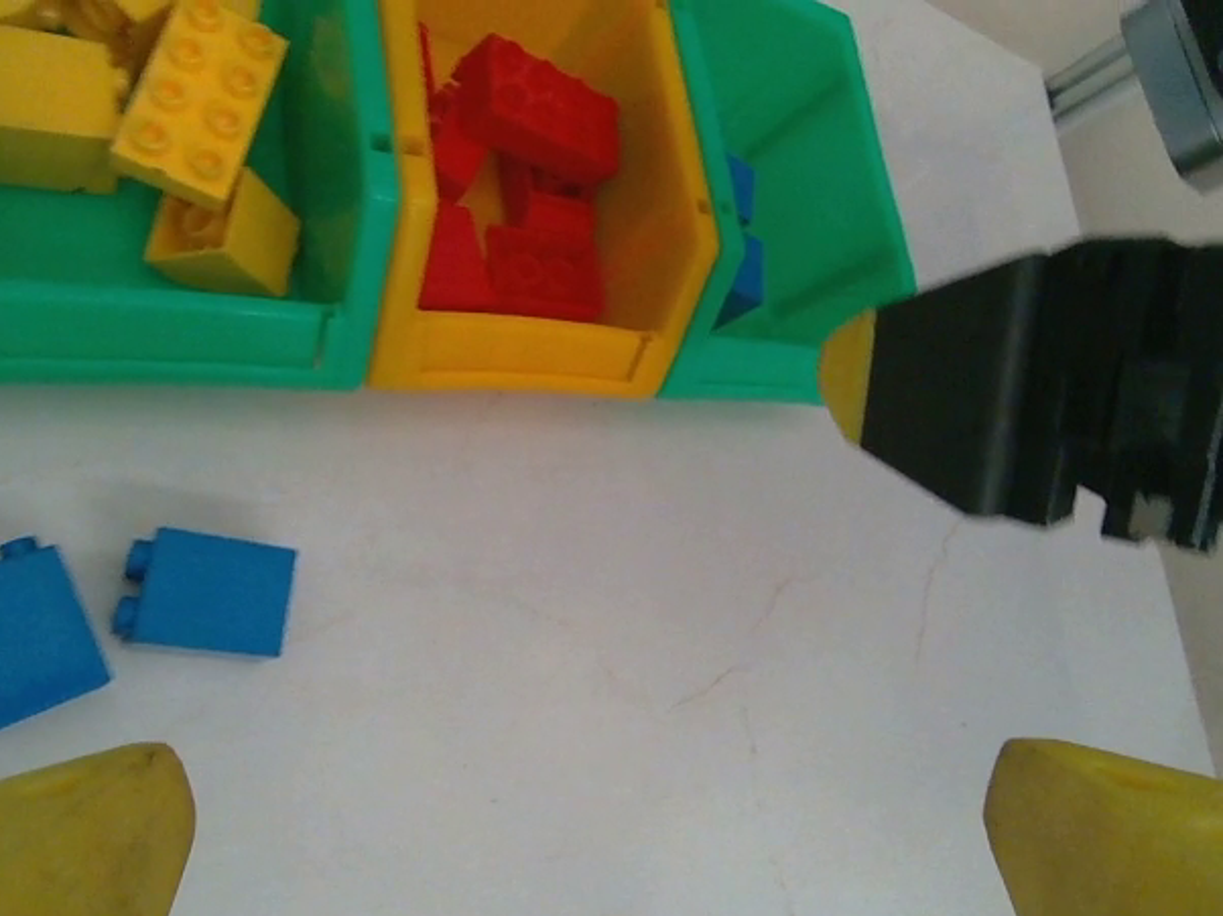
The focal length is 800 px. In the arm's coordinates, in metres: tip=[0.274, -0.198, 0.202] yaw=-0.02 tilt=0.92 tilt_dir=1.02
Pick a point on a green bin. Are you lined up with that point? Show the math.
Green bin: at (41, 293)
Spot straight below the gripper: (248, 758)
Offset right in the picture ≈ -0.072 m
Offset up in the picture ≈ 0.115 m
Picture right, in the arm's axes = (cos(yaw), sin(yaw)) = (cos(-0.02), sin(-0.02)) = (1.000, -0.020)
Picture up, in the arm's axes = (-sin(yaw), cos(yaw)) = (0.020, 1.000)
Move = offset right * picture right + offset up * picture up = -0.072 * (1.000, -0.020) + 0.115 * (0.020, 1.000) = (-0.070, 0.116) m
Target = tip + move = (0.274, -0.198) + (-0.070, 0.116) = (0.204, -0.082) m
Length of the move = sqrt((-0.070)^2 + 0.116^2) = 0.135 m
Lined up (within 0.02 m)? 0.135 >= 0.02, so no
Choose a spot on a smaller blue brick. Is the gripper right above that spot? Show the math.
Smaller blue brick: at (746, 293)
Spot straight below the gripper: (248, 758)
Offset right in the picture ≈ 0.166 m
Offset up in the picture ≈ 0.183 m
Picture right, in the arm's axes = (cos(yaw), sin(yaw)) = (cos(-0.02), sin(-0.02)) = (1.000, -0.020)
Picture up, in the arm's axes = (-sin(yaw), cos(yaw)) = (0.020, 1.000)
Move = offset right * picture right + offset up * picture up = 0.166 * (1.000, -0.020) + 0.183 * (0.020, 1.000) = (0.170, 0.180) m
Target = tip + move = (0.274, -0.198) + (0.170, 0.180) = (0.444, -0.018) m
Length of the move = sqrt(0.170^2 + 0.180^2) = 0.248 m
Lined up (within 0.02 m)? 0.248 >= 0.02, so no
